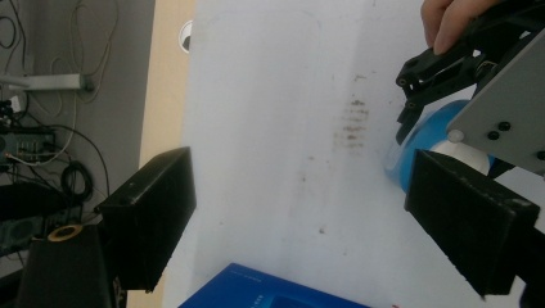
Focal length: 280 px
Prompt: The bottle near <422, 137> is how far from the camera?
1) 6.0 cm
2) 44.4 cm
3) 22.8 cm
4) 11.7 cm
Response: 3)

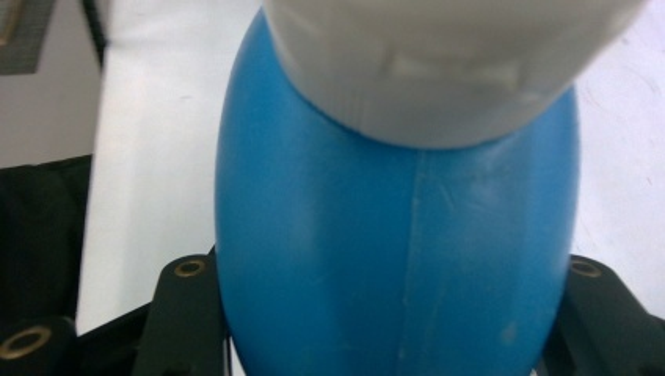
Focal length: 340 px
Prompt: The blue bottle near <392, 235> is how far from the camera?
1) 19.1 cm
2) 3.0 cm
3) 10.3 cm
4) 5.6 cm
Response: 4)

